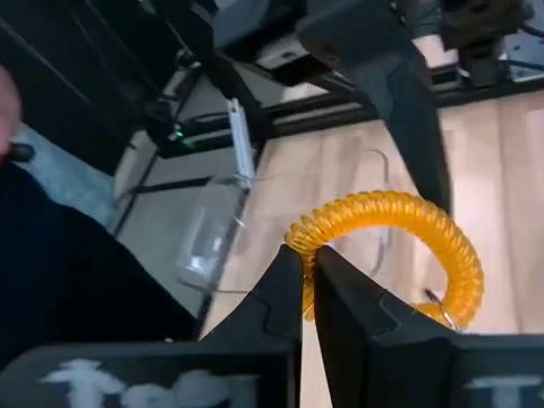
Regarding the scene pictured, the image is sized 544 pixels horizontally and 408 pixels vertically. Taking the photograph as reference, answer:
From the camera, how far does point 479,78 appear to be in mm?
481

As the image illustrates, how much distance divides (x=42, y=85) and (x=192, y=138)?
6.655 ft

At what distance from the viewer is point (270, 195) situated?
0.604 meters

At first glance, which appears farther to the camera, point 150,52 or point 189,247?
point 150,52

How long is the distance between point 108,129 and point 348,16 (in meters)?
2.923

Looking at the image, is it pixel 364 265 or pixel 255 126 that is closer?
pixel 364 265

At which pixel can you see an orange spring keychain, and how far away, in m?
(393, 243), 0.450 m

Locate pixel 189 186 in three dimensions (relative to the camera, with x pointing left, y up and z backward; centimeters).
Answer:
(50.7, 10.9, -228.6)

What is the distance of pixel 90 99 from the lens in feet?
8.458

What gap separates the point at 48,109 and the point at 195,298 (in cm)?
223.3

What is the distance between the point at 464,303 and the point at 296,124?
1.909ft

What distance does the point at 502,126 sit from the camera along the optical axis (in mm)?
466

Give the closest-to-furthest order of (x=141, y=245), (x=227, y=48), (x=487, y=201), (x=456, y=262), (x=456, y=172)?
(x=456, y=262) → (x=227, y=48) → (x=487, y=201) → (x=456, y=172) → (x=141, y=245)

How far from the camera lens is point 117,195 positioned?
2.625 meters

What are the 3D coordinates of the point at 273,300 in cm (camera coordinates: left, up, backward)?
(0.0, -1.9, -7.1)

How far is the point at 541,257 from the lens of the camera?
361 mm

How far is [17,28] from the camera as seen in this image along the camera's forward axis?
2176 millimetres

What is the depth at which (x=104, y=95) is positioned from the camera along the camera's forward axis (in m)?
2.698
